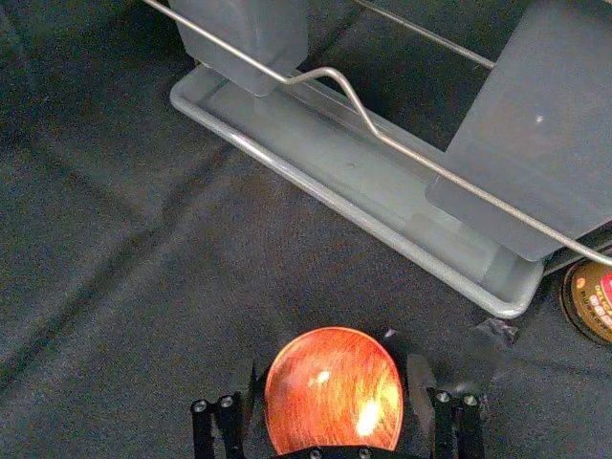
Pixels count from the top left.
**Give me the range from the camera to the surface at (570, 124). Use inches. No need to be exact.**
4 in.

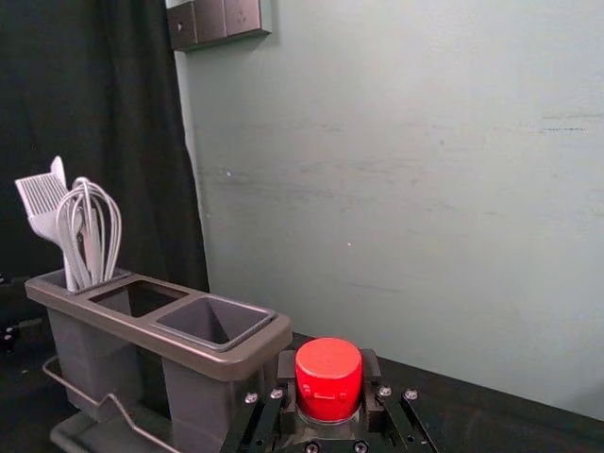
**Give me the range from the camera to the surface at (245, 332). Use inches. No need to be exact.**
8 in.

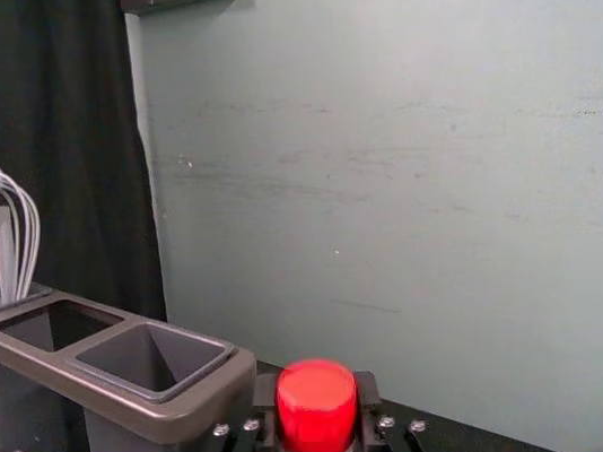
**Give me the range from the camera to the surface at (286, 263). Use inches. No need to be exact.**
32 in.

